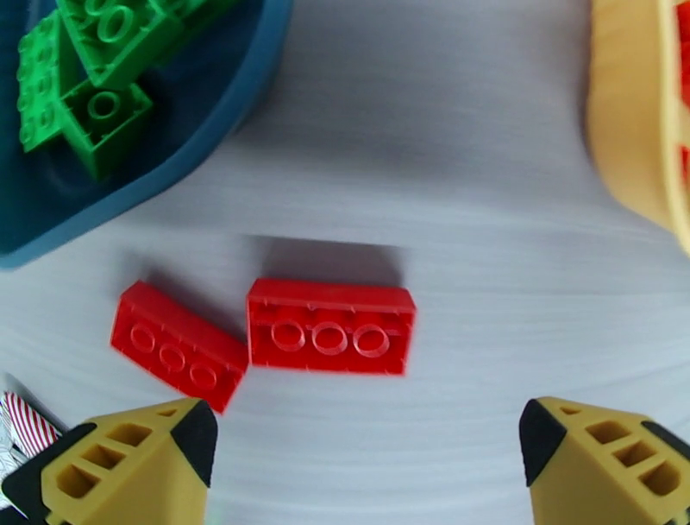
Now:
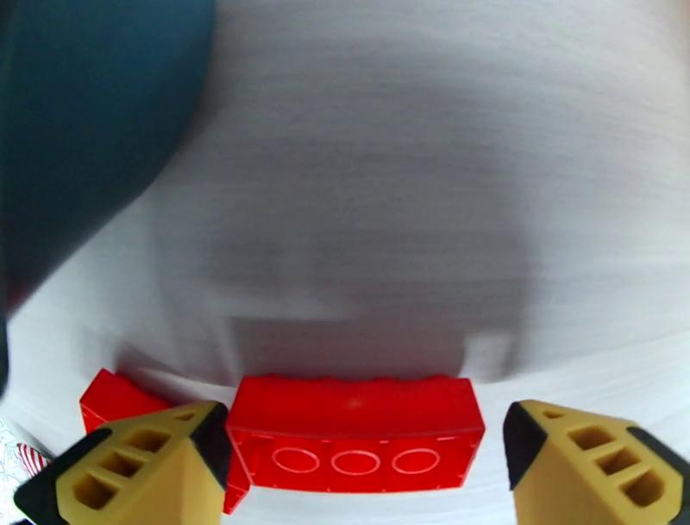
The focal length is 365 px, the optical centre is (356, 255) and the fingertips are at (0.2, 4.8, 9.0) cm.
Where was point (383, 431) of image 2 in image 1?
[350, 302]
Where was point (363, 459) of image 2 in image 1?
[334, 336]
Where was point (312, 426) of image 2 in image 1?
[304, 296]
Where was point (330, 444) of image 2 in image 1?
[314, 312]
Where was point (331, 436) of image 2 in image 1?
[312, 304]
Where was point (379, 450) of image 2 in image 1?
[346, 323]
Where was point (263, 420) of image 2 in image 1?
[271, 291]
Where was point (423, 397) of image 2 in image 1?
[374, 293]
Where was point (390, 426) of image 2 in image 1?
[354, 300]
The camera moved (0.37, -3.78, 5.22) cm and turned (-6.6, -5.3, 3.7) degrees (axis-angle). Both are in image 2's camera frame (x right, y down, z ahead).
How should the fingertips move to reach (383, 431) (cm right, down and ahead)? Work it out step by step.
Same point in image 1: (350, 302)
Lens distortion: too large to triangulate
Depth by eye ≈ 7.6 cm
Right of the camera ≈ 0.6 cm
Down from the camera ≈ 4.0 cm
Offset = (right, down, depth) - fingertips = (0.6, 4.0, 7.6) - (0.2, 4.8, 9.0) = (0.4, -0.8, -1.4) cm
Between the fingers? maybe
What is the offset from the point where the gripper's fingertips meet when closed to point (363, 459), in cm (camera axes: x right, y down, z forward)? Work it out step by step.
Same point in image 1: (334, 336)
Lens distortion: too large to triangulate
Depth by eye ≈ 8.2 cm
Right of the camera ≈ 0.2 cm
Down from the camera ≈ 5.2 cm
Offset = (right, down, depth) - fingertips = (0.2, 5.2, 8.2) - (0.2, 4.8, 9.0) = (0.0, 0.4, -0.8) cm
Between the fingers? yes
